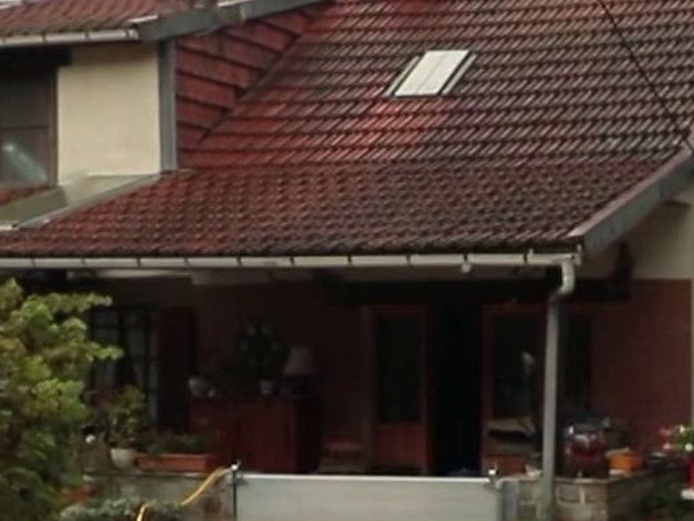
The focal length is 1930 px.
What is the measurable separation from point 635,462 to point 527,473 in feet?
3.10

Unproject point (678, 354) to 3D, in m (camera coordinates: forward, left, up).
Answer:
(16.92, -2.92, -0.83)

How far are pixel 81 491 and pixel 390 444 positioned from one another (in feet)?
16.3

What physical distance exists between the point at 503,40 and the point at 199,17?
3.26 metres

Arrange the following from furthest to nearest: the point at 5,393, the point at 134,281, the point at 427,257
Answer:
the point at 134,281, the point at 427,257, the point at 5,393

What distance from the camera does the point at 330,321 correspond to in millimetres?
18010

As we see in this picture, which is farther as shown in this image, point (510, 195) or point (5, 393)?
point (510, 195)

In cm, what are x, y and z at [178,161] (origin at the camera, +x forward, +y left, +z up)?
(1892, 165, 97)

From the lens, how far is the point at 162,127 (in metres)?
18.8

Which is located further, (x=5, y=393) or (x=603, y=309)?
(x=603, y=309)

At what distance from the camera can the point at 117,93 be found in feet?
61.8

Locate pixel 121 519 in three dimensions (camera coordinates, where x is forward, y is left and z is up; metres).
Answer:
(15.73, 1.83, -2.09)

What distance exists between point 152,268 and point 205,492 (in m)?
1.96

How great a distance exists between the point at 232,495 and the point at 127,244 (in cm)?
232

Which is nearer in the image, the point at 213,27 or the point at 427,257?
the point at 427,257

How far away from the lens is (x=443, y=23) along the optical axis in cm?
2080

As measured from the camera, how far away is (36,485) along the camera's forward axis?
11035mm

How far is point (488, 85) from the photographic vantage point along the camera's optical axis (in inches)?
754

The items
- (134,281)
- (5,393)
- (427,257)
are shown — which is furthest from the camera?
(134,281)

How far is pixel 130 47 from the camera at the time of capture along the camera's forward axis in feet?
61.3

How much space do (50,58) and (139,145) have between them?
125 centimetres

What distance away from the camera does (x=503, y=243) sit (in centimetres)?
1506

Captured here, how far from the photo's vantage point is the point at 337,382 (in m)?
18.0
